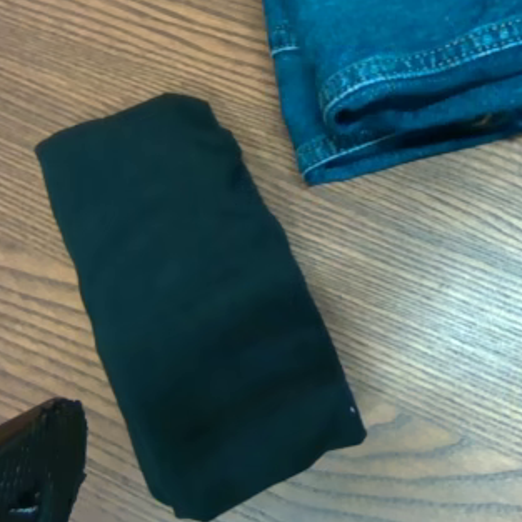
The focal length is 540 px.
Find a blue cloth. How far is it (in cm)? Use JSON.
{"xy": [454, 40], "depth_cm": 21.9}
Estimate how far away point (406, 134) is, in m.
0.25
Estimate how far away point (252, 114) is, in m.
0.29
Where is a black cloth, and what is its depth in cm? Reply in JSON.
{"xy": [210, 332], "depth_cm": 24.0}
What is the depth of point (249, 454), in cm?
22.5
